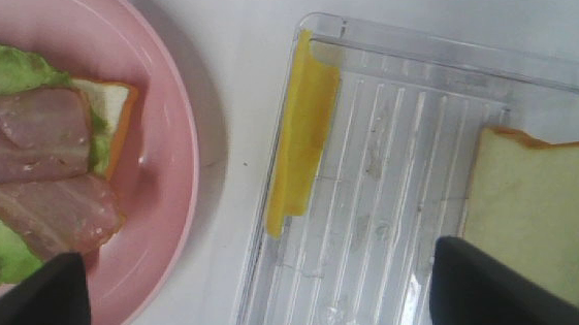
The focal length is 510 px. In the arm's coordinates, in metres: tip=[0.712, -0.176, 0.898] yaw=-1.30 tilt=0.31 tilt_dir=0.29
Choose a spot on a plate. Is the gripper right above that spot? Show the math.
Plate: at (29, 0)
Spot straight below the gripper: (246, 189)
Offset right in the picture ~ -0.111 m
Offset up in the picture ~ 0.097 m
Picture right, in the arm's axes = (cos(yaw), sin(yaw)) = (cos(-1.30), sin(-1.30)) = (0.267, -0.964)
Picture up, in the arm's axes = (-sin(yaw), cos(yaw)) = (0.964, 0.267)
Move = offset right * picture right + offset up * picture up = -0.111 * (0.267, -0.964) + 0.097 * (0.964, 0.267) = (0.064, 0.133) m
Goal = tip + move = (0.712, -0.176) + (0.064, 0.133) = (0.776, -0.043) m
Distance to move = sqrt(0.064**2 + 0.133**2) = 0.148 m
Lined up (within 0.02 m)? 0.148 >= 0.02, so no
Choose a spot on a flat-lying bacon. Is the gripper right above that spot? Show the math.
Flat-lying bacon: at (29, 135)
Spot straight below the gripper: (246, 189)
Offset right in the picture ~ -0.101 m
Offset up in the picture ~ 0.029 m
Picture right, in the arm's axes = (cos(yaw), sin(yaw)) = (cos(-1.30), sin(-1.30)) = (0.267, -0.964)
Picture up, in the arm's axes = (-sin(yaw), cos(yaw)) = (0.964, 0.267)
Move = offset right * picture right + offset up * picture up = -0.101 * (0.267, -0.964) + 0.029 * (0.964, 0.267) = (0.001, 0.105) m
Goal = tip + move = (0.712, -0.176) + (0.001, 0.105) = (0.713, -0.071) m
Distance to move = sqrt(0.001**2 + 0.105**2) = 0.105 m
Lined up (within 0.02 m)? 0.105 >= 0.02, so no
